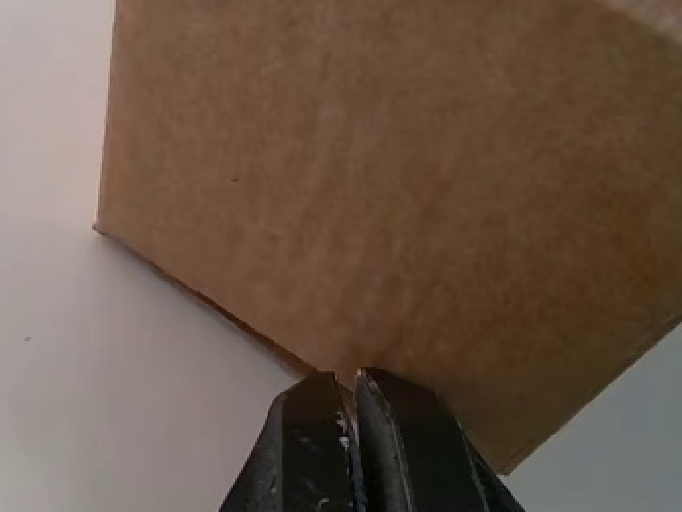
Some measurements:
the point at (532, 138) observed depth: 3 in
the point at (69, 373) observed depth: 4 in
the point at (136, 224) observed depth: 4 in
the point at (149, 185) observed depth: 4 in
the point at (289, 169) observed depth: 3 in
